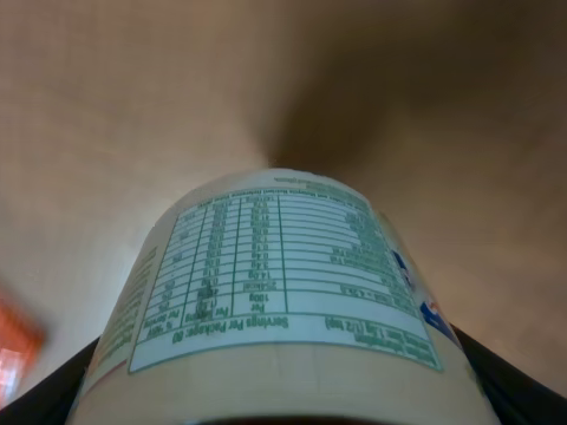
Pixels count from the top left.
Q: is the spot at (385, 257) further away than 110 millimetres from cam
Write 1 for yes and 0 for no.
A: 0
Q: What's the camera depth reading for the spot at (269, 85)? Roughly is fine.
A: about 158 millimetres
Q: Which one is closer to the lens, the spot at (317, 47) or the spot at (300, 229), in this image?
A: the spot at (300, 229)
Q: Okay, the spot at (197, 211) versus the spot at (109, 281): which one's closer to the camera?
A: the spot at (197, 211)
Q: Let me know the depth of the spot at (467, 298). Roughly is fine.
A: about 172 millimetres
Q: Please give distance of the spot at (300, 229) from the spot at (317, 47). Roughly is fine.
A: about 108 millimetres
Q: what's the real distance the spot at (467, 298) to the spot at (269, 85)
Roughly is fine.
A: about 125 millimetres
